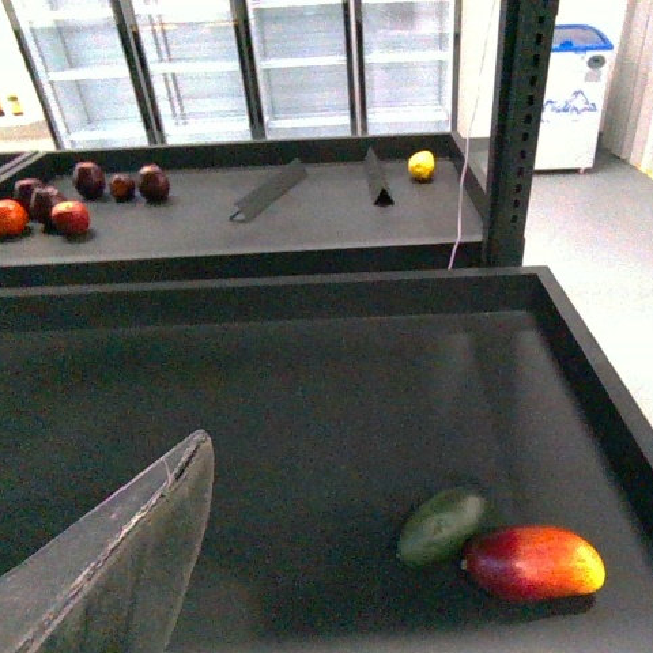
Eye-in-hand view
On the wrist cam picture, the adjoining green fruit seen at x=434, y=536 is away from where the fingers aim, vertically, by 339 millimeters down.
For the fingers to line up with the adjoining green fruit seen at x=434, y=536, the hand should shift 31 millimeters right.
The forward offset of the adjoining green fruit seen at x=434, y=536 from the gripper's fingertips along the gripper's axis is 259 millimeters.
